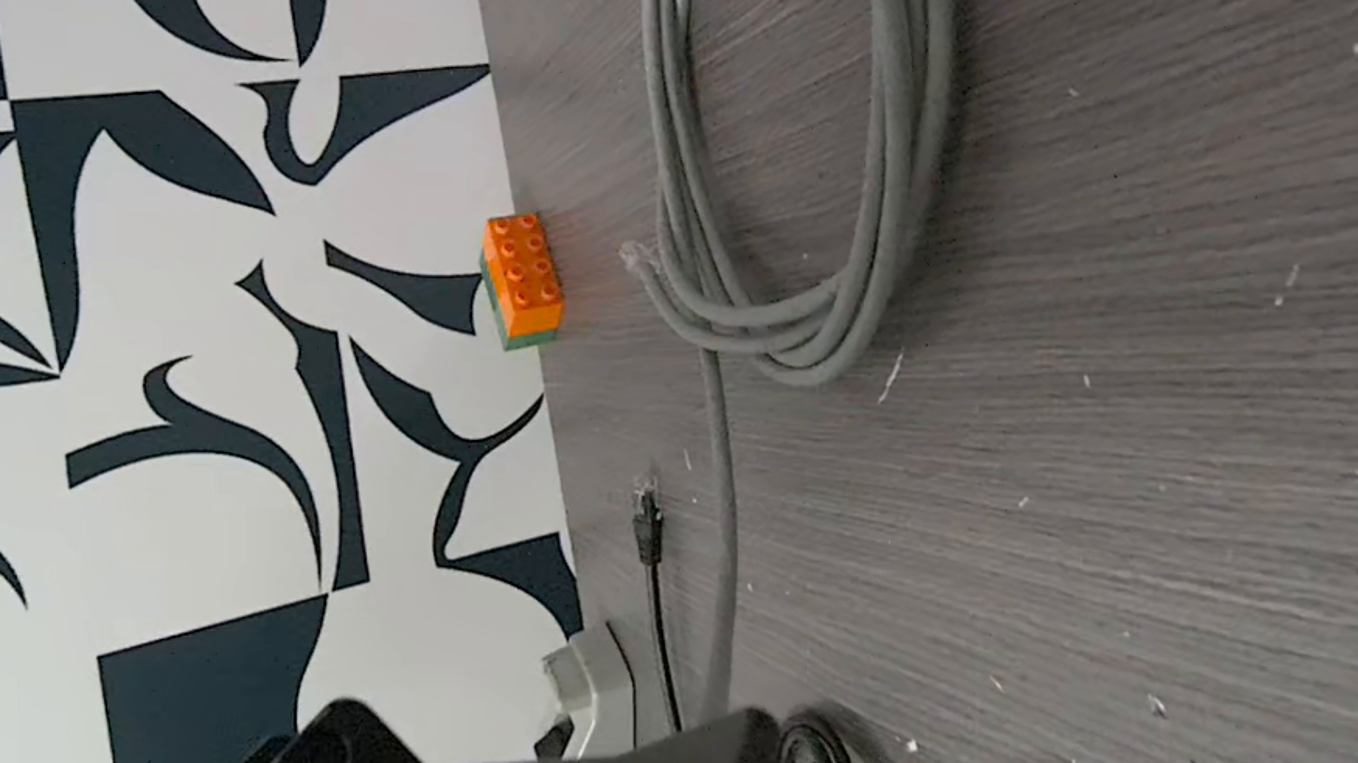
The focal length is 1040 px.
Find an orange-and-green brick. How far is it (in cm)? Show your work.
Pixel: (518, 261)
Edges: (505, 218), (537, 344)
Size in pixels = sqrt((537 - 505)**2 + (344 - 218)**2) = 130 px
True size ~ 7.5 cm
Distance from the camera = focal length * true size / size in pixels = 1040 * 7.5 / 130 = 60.0 cm
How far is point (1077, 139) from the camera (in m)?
0.239
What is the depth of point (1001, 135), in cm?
26.2
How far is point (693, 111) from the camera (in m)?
0.416
